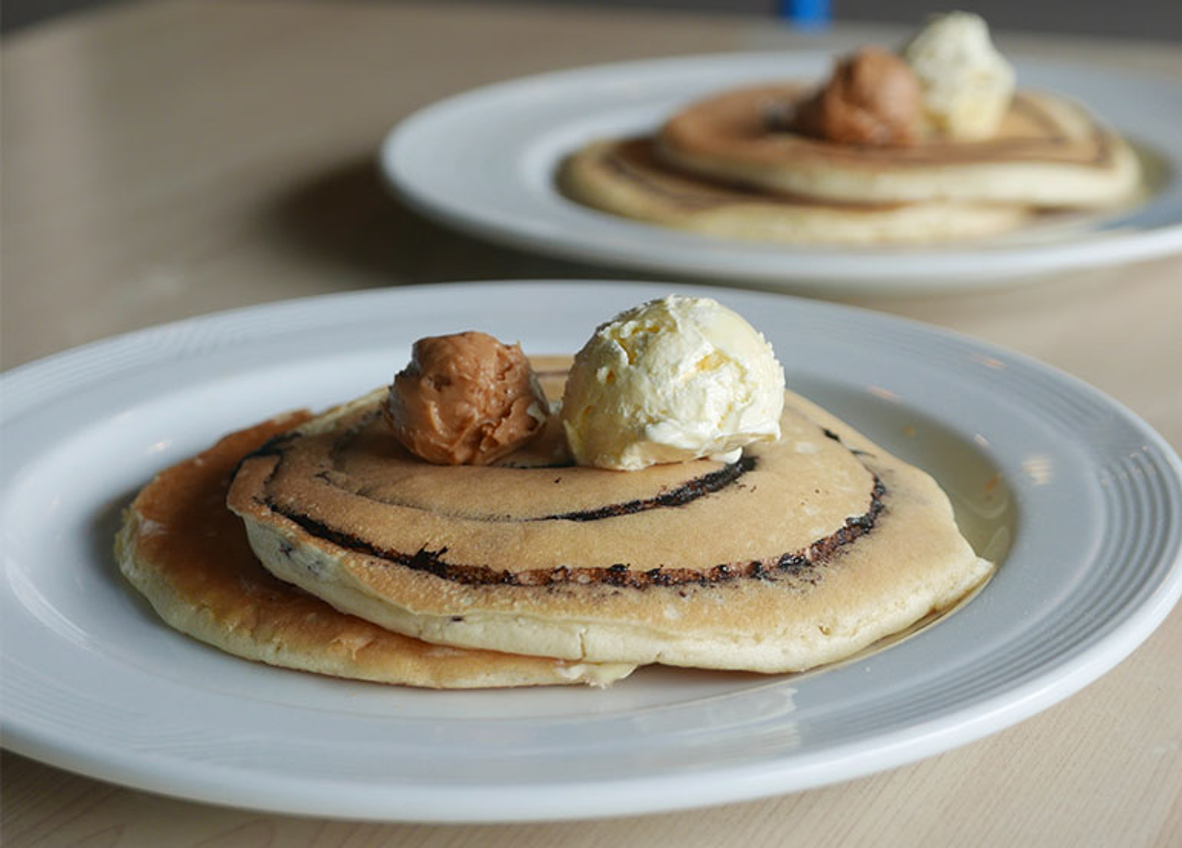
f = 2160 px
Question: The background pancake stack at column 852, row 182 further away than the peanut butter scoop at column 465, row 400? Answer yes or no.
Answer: Yes.

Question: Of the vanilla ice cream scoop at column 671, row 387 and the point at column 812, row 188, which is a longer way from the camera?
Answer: point at column 812, row 188

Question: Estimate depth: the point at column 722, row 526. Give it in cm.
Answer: 40.9

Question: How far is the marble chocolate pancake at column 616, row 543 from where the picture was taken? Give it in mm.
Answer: 400

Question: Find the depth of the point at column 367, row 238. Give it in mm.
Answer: 671

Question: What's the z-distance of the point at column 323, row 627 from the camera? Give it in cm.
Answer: 39.9

